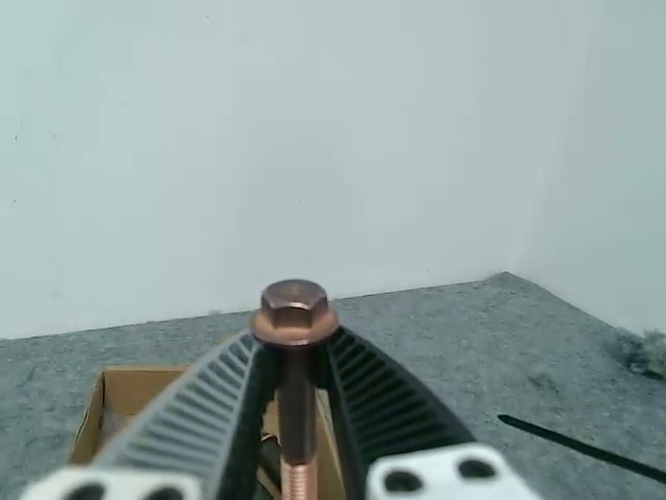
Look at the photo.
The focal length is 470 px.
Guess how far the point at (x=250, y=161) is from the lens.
54.6 centimetres

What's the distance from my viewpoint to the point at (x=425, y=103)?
62.2 centimetres

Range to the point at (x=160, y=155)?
50.1 centimetres

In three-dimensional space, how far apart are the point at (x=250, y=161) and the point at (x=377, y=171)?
17.8 centimetres

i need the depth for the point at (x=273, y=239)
60.0 centimetres

